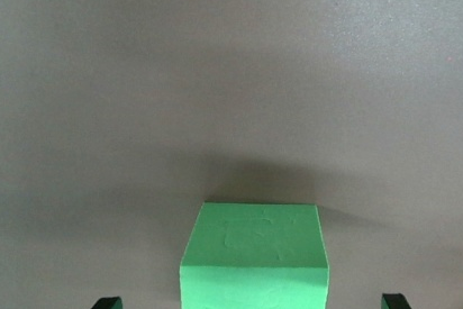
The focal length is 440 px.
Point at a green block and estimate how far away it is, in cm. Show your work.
Pixel: (254, 265)
Edge pixels: (181, 290), (327, 292)
Span in the image = √((327 − 181)² + (292 − 290)²) = 146 px
Actual span ≈ 6.1 cm
Depth = focal length × actual span / span in the image = 440 × 6.1 / 146 = 18.4 cm
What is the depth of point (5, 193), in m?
0.227
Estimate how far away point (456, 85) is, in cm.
21.1
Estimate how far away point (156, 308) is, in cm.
25.0
